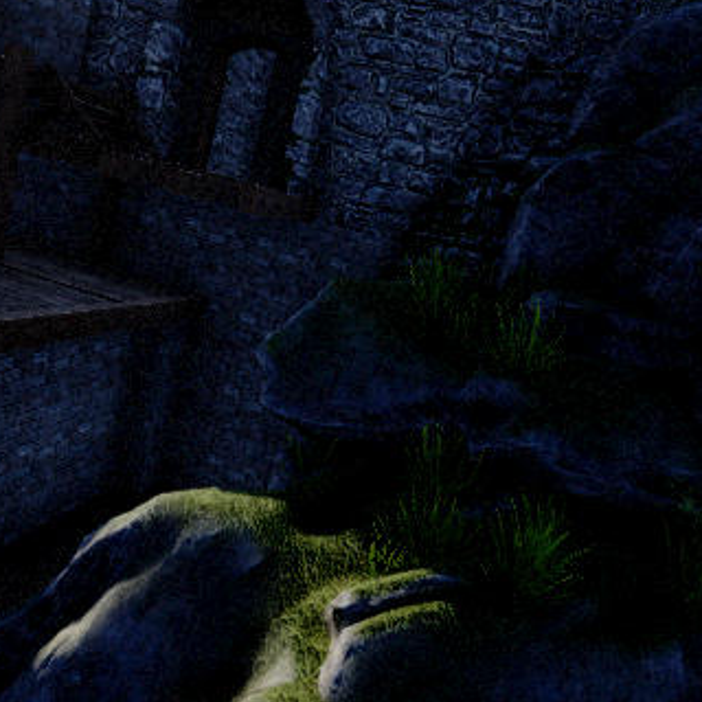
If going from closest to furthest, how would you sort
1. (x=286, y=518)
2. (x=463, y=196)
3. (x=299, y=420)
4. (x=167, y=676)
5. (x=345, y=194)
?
(x=167, y=676)
(x=286, y=518)
(x=299, y=420)
(x=463, y=196)
(x=345, y=194)

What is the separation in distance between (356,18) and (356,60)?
70cm

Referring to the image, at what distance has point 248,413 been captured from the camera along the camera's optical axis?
550 inches

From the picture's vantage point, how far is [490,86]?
1224cm

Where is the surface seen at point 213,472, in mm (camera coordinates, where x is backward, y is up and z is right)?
(-14321, -2499, -2798)

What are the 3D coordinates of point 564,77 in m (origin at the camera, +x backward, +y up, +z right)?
(-11.50, 4.42, 3.48)

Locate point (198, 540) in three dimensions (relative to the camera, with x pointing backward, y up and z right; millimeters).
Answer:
(-6594, -1796, -1437)

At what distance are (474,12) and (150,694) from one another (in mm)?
11374

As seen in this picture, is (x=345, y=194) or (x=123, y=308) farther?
(x=345, y=194)

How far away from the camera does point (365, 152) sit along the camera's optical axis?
12896 millimetres

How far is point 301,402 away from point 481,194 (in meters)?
5.67

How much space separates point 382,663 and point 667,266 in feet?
18.2

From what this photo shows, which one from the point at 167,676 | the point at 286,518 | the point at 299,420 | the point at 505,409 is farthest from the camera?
the point at 299,420

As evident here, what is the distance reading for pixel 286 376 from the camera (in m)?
8.62

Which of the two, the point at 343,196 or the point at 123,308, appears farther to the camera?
the point at 343,196

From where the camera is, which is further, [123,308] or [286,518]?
[123,308]

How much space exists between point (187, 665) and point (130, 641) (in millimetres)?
581

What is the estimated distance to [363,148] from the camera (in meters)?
12.9

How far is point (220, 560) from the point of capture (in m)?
6.53

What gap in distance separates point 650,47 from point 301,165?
19.8ft

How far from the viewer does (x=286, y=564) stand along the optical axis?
6.56 meters

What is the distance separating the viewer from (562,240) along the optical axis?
9.24m

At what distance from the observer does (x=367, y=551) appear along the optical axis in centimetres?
668
